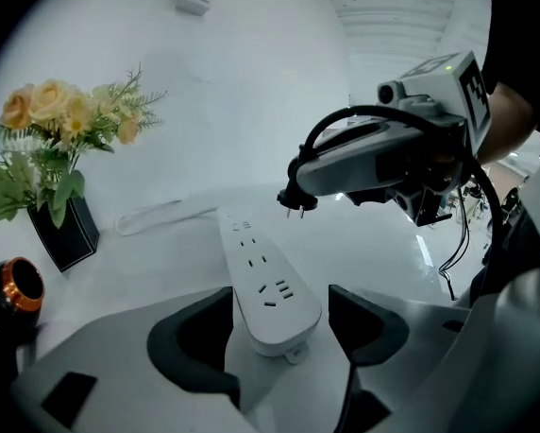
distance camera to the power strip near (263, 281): 10.3 centimeters
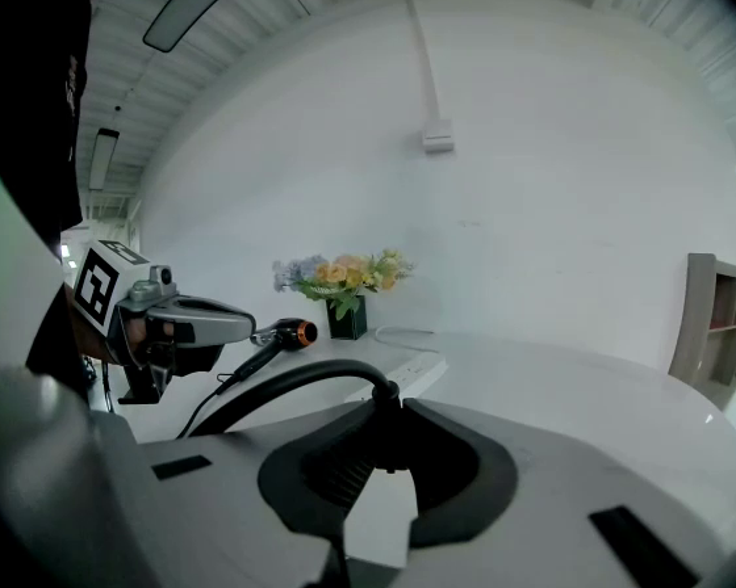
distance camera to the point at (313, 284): 43.7 centimeters
